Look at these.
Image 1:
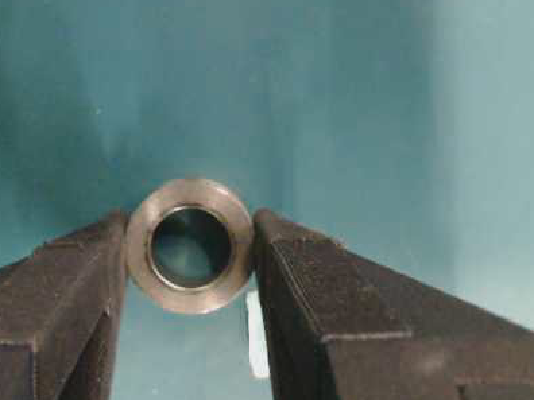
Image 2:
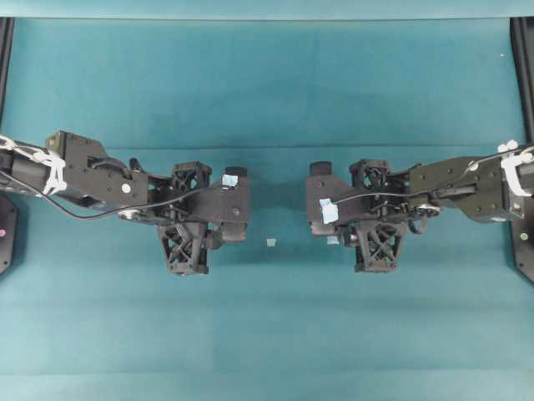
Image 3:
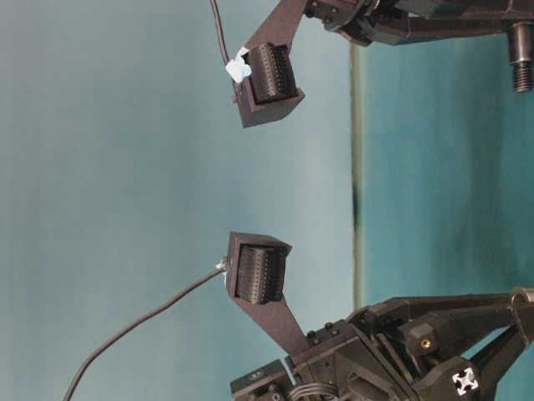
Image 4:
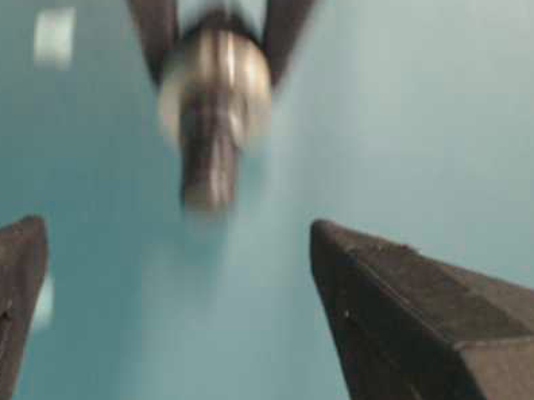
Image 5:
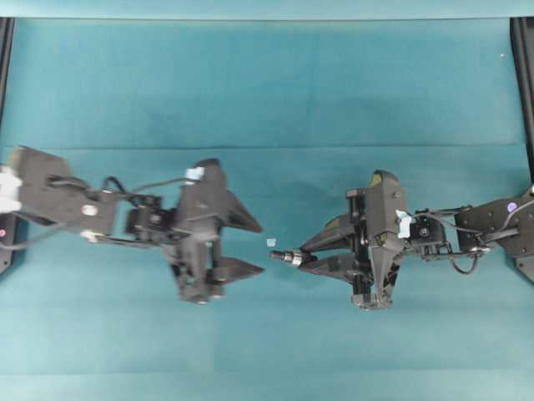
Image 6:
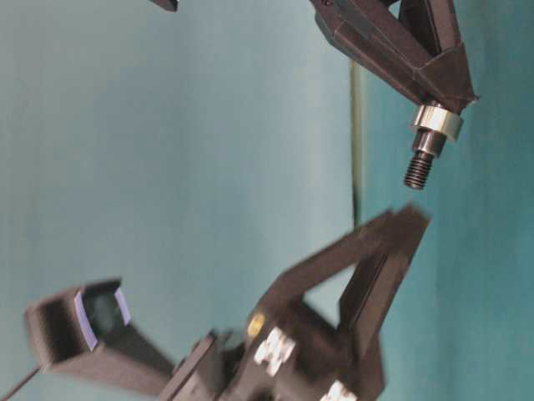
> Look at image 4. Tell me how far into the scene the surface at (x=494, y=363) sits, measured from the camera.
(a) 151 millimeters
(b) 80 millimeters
b
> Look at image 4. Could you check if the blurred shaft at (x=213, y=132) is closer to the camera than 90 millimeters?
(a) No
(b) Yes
a
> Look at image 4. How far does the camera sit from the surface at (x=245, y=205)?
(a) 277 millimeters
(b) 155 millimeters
a
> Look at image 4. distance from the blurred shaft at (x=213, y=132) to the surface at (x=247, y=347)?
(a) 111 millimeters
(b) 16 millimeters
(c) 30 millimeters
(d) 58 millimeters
a
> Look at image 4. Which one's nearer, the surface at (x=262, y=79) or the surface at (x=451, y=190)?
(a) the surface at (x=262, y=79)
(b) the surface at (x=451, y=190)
a
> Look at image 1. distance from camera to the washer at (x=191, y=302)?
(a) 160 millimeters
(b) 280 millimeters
a
